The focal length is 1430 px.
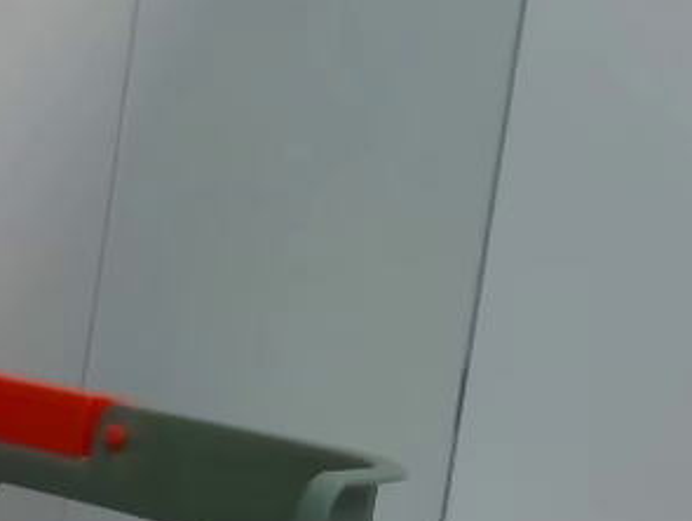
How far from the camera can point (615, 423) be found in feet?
3.081

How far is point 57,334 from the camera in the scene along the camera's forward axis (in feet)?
2.111

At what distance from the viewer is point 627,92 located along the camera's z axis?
95.9 centimetres

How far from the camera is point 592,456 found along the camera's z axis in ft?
3.097

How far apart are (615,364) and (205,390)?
1.052 feet

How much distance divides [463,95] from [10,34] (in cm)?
40.3

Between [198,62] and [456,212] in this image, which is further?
[456,212]

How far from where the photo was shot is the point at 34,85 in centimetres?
61.8

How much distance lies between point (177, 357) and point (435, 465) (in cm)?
30.1

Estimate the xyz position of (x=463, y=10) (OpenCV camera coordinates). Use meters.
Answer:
(0.074, -0.159, 0.930)

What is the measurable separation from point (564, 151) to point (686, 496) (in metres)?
0.241

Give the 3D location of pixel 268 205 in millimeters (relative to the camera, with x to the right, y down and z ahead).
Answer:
(-42, -30, 774)

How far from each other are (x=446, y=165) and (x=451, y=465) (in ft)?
0.689

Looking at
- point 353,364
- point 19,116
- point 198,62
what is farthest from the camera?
point 353,364

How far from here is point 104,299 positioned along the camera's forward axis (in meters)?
0.669

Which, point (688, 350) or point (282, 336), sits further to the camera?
point (688, 350)

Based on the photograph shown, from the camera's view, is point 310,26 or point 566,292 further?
point 566,292

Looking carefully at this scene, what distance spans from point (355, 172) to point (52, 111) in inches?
10.01

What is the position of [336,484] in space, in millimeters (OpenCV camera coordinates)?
(-2, 56, 357)

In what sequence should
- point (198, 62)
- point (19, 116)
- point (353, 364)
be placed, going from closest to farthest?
1. point (19, 116)
2. point (198, 62)
3. point (353, 364)

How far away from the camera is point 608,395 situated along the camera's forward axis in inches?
37.14

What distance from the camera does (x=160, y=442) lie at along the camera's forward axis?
469 millimetres

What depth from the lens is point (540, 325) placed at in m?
0.968
